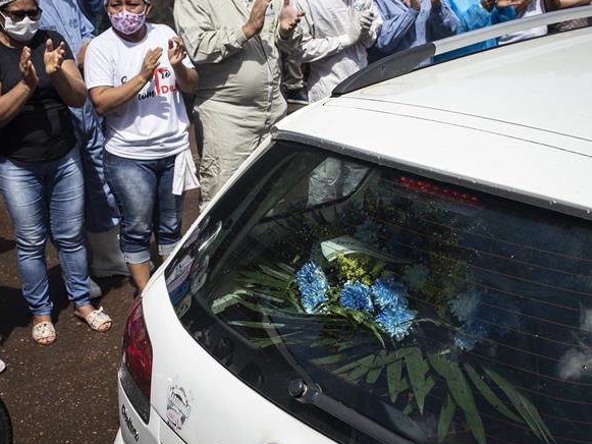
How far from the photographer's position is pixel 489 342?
1991 millimetres

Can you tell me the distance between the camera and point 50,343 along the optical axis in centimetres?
478

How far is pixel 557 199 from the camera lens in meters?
1.97

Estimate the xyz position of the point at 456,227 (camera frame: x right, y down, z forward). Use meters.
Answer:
(0.39, 0.01, 2.15)

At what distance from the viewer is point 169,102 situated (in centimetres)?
464

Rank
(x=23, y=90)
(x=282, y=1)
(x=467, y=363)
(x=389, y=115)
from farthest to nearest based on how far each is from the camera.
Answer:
1. (x=282, y=1)
2. (x=23, y=90)
3. (x=389, y=115)
4. (x=467, y=363)

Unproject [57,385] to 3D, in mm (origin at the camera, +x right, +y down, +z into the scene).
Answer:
(-1206, 827, 4399)

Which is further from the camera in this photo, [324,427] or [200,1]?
[200,1]

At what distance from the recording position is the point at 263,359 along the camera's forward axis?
2.24m

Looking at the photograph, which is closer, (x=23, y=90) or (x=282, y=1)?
(x=23, y=90)

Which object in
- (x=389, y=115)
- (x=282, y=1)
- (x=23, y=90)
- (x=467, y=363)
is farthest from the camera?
(x=282, y=1)

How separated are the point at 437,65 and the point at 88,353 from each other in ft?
8.68

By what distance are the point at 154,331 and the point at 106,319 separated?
250 centimetres

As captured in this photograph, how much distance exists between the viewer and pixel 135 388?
258 cm

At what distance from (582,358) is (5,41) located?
11.2 feet

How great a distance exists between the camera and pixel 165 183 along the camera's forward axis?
4.76 meters

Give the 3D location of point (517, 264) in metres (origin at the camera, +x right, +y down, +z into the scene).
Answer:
(0.51, 0.10, 2.02)

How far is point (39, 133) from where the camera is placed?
440 cm

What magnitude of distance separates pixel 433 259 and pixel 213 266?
71 cm

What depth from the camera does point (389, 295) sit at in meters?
2.23

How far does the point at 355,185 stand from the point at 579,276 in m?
0.68

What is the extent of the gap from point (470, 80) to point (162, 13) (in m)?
6.42

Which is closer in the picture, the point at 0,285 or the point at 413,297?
the point at 413,297
